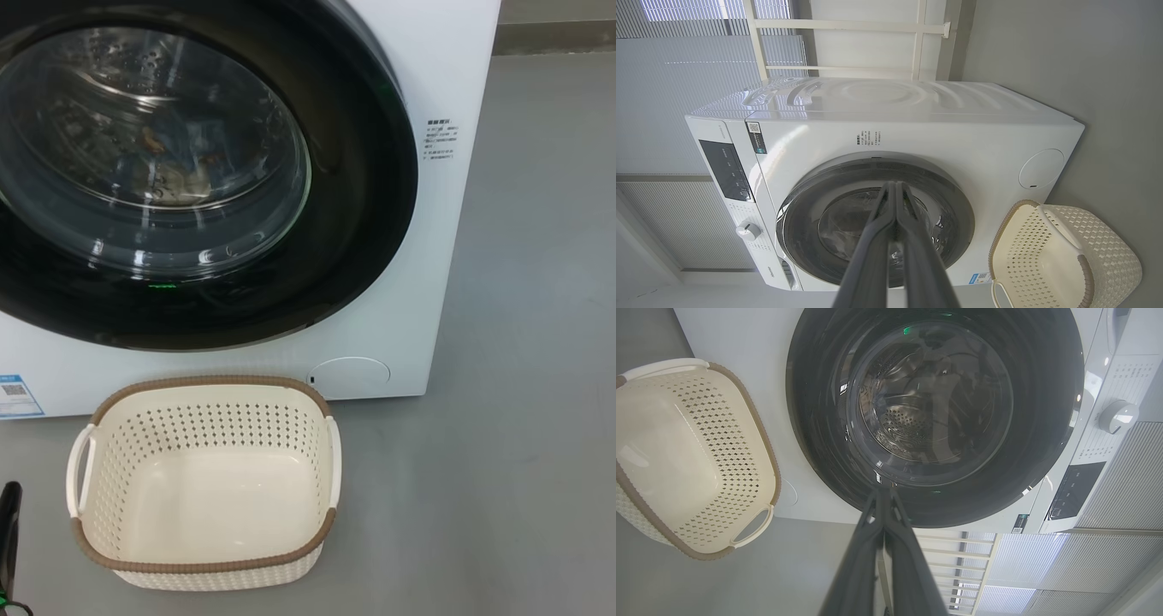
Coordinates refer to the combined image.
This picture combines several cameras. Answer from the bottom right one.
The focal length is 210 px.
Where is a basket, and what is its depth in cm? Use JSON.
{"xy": [723, 448], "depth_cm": 42.3}
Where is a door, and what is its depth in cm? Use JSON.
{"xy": [821, 415], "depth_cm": 35.4}
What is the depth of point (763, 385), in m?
0.38
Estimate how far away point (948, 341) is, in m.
0.31
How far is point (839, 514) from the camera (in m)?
0.53
